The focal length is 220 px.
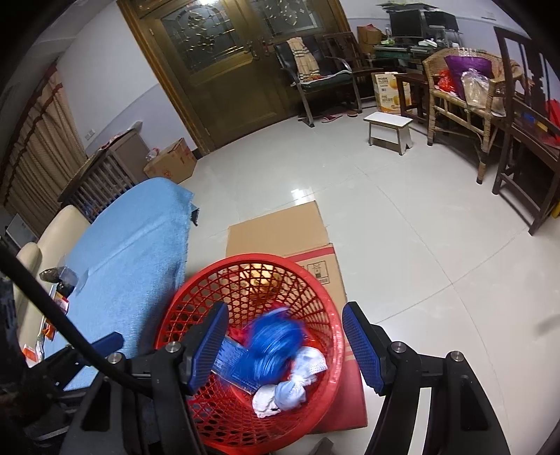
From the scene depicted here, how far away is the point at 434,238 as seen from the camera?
769mm

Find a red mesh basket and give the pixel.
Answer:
(252, 261)

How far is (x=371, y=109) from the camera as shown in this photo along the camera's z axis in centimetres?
179.4

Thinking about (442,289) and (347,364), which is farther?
(442,289)

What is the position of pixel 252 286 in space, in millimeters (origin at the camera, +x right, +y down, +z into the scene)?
(-45, 57, 306)

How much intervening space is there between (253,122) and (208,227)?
5.329 ft

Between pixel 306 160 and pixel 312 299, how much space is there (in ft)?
4.683

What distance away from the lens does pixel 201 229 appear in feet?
4.571

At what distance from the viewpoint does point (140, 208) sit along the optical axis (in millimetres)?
429

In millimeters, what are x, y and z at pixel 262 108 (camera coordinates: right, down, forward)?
(-244, -1629, 2152)

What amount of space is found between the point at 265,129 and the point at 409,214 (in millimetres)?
1989

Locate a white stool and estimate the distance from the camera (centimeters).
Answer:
(389, 128), 111.9 centimeters

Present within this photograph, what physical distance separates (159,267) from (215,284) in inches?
3.41

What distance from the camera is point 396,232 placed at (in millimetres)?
864

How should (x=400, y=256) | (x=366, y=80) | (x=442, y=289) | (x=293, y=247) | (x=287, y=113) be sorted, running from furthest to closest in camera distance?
(x=287, y=113) > (x=366, y=80) > (x=400, y=256) > (x=442, y=289) > (x=293, y=247)

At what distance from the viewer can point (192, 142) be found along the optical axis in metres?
2.223

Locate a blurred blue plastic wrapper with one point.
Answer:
[277, 341]

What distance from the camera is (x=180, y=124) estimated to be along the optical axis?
2007mm

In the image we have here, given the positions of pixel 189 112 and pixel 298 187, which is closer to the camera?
pixel 298 187

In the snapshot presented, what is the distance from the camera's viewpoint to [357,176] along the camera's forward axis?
1180 millimetres
